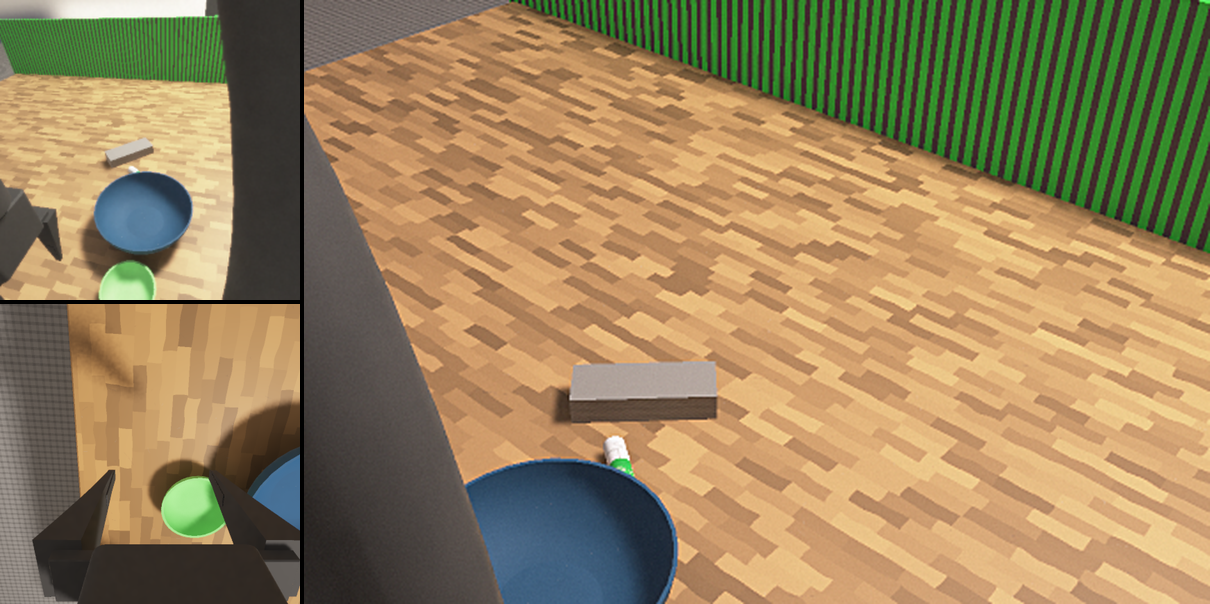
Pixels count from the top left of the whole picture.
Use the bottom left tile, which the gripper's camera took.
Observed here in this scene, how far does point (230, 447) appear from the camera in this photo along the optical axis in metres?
0.29

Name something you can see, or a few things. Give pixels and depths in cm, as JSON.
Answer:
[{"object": "bowl", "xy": [192, 508], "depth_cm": 31.6}]

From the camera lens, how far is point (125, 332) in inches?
9.34

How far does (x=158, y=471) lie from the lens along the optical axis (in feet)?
0.98

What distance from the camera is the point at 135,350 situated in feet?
0.80

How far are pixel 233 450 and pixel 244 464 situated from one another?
0.084 ft

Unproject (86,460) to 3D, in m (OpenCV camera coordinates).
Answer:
(-0.078, 0.008, 0.292)

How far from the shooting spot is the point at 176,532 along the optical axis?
302mm

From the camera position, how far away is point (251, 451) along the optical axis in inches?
11.38

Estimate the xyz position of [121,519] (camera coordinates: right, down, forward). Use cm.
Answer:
(-3.8, 8.9, 32.7)

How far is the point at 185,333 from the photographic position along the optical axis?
0.781ft

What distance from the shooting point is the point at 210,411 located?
269 mm
